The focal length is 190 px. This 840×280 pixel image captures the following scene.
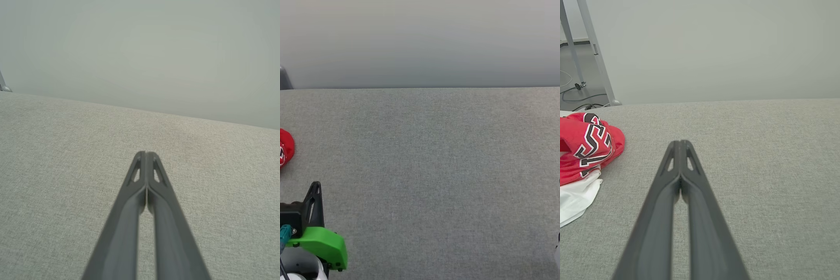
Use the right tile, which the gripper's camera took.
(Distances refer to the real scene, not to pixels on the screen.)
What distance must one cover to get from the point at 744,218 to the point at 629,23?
1.943ft

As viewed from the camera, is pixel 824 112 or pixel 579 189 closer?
pixel 579 189

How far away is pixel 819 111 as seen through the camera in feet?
1.353

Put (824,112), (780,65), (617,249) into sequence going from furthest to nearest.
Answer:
1. (780,65)
2. (824,112)
3. (617,249)

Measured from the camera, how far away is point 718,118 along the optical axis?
15.21 inches

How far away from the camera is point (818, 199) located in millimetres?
251

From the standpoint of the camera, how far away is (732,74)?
0.633 m

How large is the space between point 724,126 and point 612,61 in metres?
0.485

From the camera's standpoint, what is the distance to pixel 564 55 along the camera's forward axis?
83.33 inches

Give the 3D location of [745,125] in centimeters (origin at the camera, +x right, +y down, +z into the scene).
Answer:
(8.2, -2.7, 36.5)

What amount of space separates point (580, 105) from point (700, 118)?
1.147 metres

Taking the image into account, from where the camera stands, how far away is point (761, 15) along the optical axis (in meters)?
0.522

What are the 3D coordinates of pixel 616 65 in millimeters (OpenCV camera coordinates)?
(-288, -260, 614)

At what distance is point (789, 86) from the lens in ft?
2.162

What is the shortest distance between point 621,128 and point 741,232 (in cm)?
27.7

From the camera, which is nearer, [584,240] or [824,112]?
[584,240]

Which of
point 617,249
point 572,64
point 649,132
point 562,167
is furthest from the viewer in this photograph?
point 572,64

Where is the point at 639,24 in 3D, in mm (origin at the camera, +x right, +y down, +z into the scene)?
(-178, -346, 530)

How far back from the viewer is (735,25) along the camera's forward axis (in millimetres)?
537

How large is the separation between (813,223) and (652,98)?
611mm

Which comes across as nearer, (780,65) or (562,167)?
(562,167)

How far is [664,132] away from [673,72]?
35.2 cm

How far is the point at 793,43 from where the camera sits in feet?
1.872
